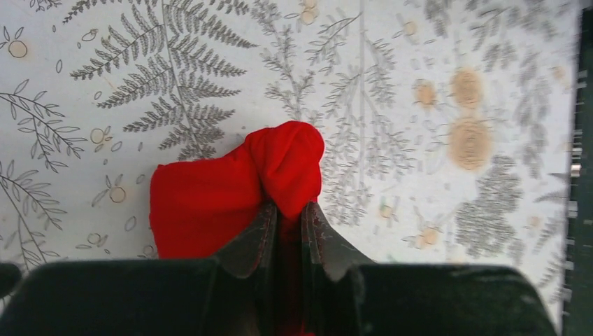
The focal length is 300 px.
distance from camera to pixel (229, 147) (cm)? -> 18.2 centimetres
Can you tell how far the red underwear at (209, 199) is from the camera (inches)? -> 5.4 inches
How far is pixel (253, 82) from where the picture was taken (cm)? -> 18.6 centimetres
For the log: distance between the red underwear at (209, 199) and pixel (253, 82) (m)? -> 0.084 metres
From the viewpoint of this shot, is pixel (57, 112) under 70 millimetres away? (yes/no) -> no
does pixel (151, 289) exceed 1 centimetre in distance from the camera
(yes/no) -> yes
